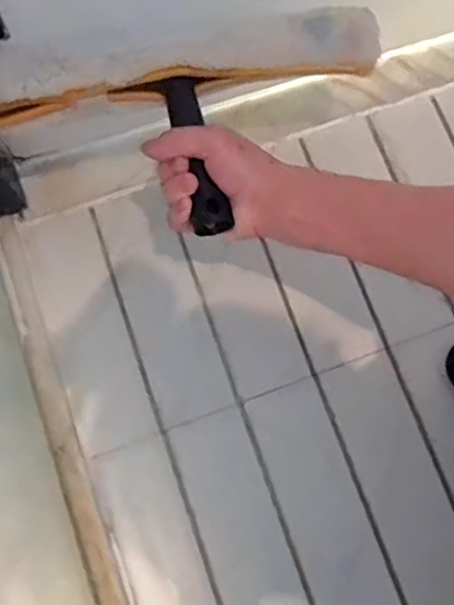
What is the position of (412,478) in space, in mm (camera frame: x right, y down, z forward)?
(178, 168, 610)

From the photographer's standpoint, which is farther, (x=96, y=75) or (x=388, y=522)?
(x=388, y=522)

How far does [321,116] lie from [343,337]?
24.6 centimetres

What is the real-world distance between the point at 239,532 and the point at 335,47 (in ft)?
1.446

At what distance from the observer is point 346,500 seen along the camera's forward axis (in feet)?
1.997

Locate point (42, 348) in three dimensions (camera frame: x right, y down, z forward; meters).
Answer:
(-0.179, 0.044, 0.625)

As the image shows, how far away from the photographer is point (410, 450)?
2.015 ft

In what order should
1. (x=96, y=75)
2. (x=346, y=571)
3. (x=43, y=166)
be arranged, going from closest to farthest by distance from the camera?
(x=96, y=75), (x=346, y=571), (x=43, y=166)

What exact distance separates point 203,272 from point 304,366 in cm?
14.0

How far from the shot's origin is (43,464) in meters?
0.585

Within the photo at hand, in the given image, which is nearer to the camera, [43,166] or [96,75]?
[96,75]

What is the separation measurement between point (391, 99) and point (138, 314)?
0.363 m

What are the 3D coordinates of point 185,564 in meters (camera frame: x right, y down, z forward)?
(-0.038, 0.240, 0.596)

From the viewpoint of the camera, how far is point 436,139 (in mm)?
676

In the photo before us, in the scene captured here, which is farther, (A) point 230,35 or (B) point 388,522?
(B) point 388,522

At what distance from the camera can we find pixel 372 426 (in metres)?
0.619

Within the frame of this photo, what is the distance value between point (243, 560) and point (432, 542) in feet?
0.583

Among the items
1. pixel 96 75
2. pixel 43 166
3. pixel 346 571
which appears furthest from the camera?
pixel 43 166

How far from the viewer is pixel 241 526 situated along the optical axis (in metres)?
0.604

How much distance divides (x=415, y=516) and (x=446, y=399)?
0.114 metres

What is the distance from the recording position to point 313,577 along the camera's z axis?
596 millimetres

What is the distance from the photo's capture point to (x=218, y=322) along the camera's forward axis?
25.15 inches

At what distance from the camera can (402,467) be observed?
24.11 inches
